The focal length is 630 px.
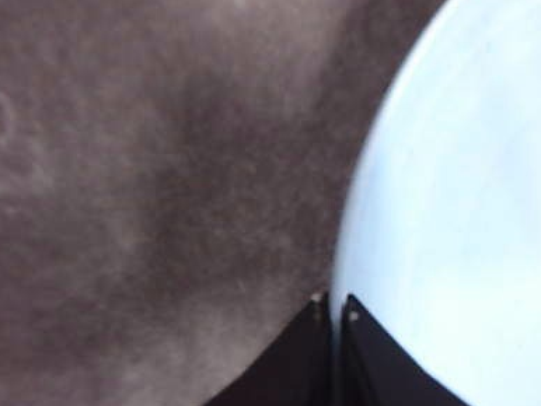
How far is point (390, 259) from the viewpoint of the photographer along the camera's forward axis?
0.462 ft

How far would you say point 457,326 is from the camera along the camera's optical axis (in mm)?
149

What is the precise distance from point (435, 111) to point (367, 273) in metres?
0.040

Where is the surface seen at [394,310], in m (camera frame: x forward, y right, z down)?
(0.142, 0.028, 0.024)

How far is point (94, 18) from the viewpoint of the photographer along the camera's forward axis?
0.141m

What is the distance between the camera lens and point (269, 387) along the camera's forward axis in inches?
3.67

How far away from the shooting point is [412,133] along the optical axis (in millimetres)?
139

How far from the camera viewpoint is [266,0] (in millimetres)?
146

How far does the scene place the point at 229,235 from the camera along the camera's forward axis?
0.479ft

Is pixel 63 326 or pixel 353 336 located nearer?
pixel 353 336

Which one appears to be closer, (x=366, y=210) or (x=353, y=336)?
(x=353, y=336)

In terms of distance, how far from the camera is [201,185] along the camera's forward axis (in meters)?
0.145

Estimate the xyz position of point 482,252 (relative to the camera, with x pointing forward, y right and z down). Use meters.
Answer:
(0.150, 0.051, 0.012)

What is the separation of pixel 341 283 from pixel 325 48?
2.22 inches

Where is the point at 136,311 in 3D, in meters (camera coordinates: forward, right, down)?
(0.144, -0.029, 0.024)

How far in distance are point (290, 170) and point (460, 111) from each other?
0.042m

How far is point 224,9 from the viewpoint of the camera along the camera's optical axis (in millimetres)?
145

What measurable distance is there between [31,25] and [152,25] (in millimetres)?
24

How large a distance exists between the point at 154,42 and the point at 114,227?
4.2 cm

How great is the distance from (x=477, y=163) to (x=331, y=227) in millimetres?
38
